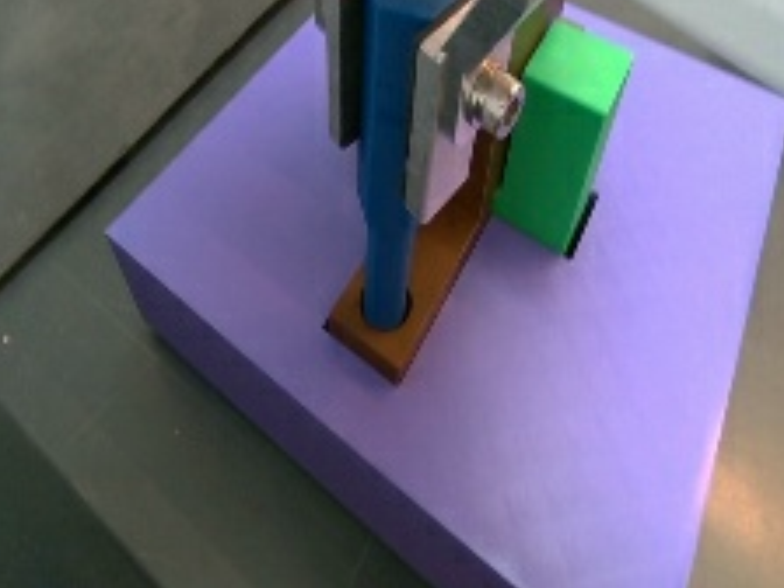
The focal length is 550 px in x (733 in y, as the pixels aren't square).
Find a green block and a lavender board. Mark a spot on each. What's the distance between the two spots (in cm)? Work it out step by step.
Green block: at (575, 82), depth ≈ 18.6 cm
Lavender board: at (547, 453), depth ≈ 18.0 cm
Offset in the image plane ≈ 9.4 cm
Depth offset = 18.6 - 18.0 = 0.6 cm
Total distance = √(offset in the image plane² + depth offset²) = √(9.4² + 0.6²) = 9.4 cm
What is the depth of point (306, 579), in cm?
21.3
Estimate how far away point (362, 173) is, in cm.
15.9
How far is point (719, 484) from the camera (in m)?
0.227
